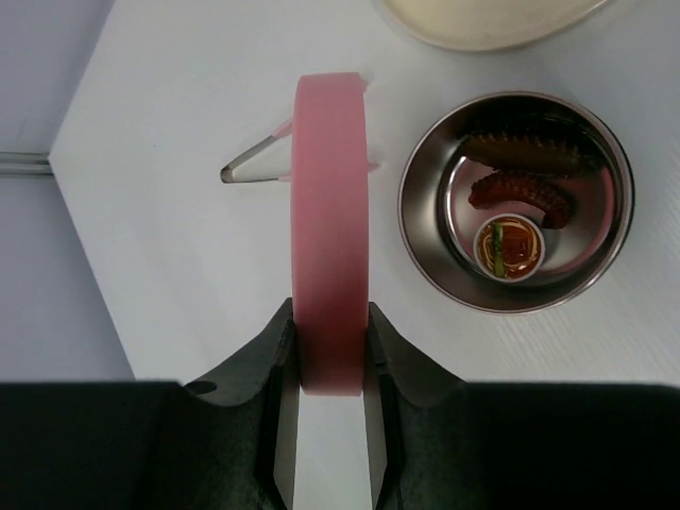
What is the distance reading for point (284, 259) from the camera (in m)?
0.398

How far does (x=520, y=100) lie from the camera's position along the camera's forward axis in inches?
8.26

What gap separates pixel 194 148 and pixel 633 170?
403 mm

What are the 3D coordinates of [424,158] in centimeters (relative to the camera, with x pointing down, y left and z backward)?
(-6.0, -5.0, -25.0)

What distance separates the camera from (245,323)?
0.445m

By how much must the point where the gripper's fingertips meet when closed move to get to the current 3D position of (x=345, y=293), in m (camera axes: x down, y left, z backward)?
(-0.010, -0.003, 0.036)

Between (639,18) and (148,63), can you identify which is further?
(148,63)

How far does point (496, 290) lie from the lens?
259 millimetres

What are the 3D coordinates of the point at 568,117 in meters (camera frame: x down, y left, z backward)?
(-0.070, -0.113, -0.204)

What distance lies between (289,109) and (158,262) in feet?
0.931

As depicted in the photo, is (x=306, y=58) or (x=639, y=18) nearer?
(x=639, y=18)

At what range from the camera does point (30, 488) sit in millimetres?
28

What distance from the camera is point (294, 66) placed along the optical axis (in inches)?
14.14

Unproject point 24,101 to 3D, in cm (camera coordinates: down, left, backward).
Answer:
(-22.7, 45.7, -59.1)

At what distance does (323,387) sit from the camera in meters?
0.123

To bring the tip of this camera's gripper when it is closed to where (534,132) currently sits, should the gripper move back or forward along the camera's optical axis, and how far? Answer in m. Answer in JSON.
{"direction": "forward", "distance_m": 0.083}

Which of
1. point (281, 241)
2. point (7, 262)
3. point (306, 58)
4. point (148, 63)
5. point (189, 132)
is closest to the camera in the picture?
point (306, 58)

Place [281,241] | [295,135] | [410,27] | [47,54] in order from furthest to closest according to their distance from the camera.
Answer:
[47,54], [281,241], [410,27], [295,135]

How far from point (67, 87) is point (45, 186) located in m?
0.201

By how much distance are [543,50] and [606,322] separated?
16.9cm

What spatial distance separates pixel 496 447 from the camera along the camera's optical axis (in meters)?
0.032

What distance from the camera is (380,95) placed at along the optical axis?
1.032 feet

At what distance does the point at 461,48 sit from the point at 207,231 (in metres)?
0.318

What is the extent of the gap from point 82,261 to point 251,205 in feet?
1.462

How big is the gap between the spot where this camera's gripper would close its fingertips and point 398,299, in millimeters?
188

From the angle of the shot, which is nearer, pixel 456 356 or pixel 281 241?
pixel 456 356

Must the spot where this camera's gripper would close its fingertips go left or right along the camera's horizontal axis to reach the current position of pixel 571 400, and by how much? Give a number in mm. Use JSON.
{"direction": "right", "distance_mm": 20}
